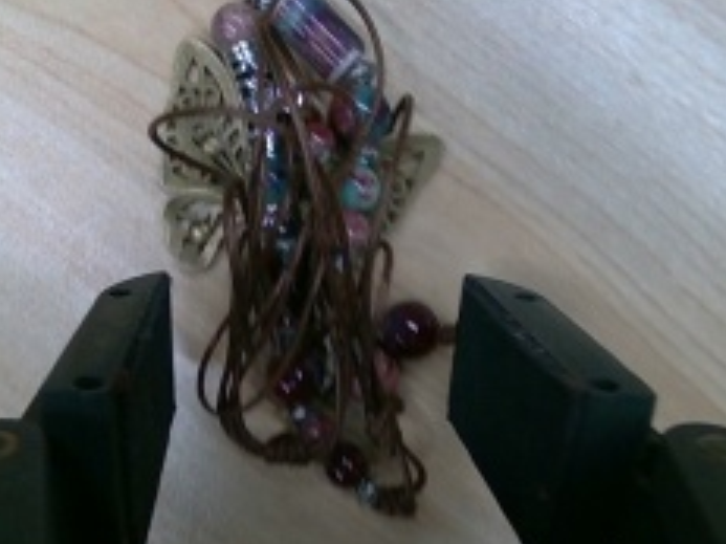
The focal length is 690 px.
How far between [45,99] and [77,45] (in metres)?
0.011

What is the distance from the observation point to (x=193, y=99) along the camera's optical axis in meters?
0.115

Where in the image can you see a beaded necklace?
[300, 196]

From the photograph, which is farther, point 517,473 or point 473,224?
point 473,224

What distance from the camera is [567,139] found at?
0.120m

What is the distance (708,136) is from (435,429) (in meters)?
0.066

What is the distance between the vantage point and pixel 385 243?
11.9 centimetres

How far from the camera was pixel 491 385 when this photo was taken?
89mm

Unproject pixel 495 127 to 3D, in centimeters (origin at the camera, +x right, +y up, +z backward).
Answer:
(2.1, 2.4, -11.9)

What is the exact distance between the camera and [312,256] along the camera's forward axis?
113mm

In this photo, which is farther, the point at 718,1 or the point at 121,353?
the point at 718,1

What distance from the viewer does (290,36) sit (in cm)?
11.2

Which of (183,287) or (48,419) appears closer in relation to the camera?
(48,419)

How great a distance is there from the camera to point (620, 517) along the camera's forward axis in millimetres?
77

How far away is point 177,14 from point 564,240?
0.075m

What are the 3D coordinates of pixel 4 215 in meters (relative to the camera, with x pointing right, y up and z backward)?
(-0.064, 0.010, -0.115)

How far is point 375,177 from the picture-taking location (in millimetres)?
115

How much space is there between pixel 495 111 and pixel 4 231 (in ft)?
0.287
